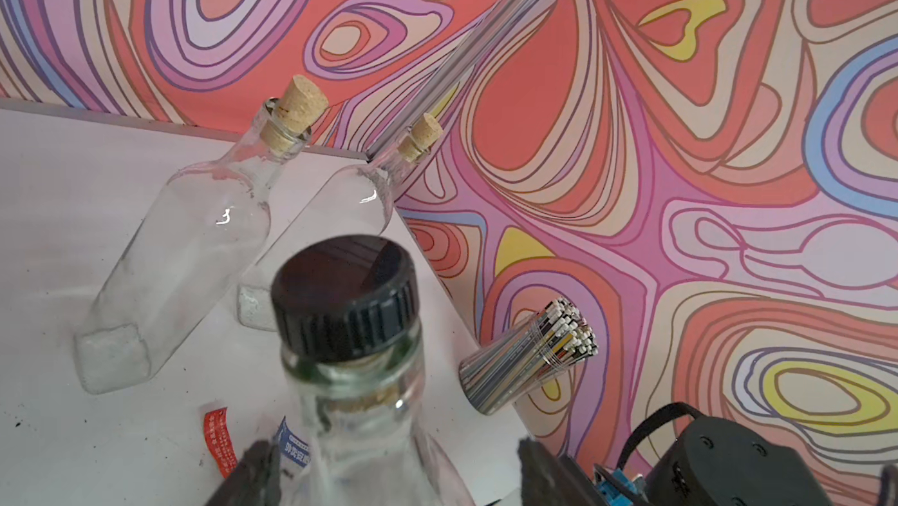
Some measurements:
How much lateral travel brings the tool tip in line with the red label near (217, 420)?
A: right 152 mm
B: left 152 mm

B

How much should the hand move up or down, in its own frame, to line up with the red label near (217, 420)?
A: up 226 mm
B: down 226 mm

B

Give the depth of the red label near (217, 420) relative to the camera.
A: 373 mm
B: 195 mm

A

